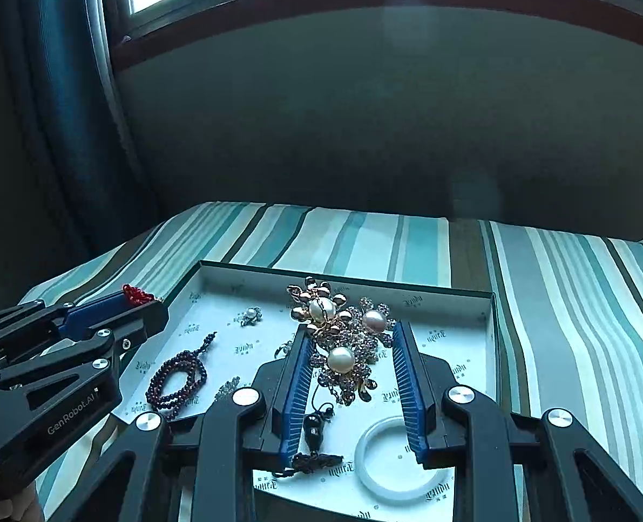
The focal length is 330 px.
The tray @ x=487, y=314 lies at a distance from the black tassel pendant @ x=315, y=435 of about 7.5 in.
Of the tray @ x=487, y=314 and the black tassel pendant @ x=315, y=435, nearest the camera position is the black tassel pendant.
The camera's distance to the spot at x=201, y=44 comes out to 23.4 in.
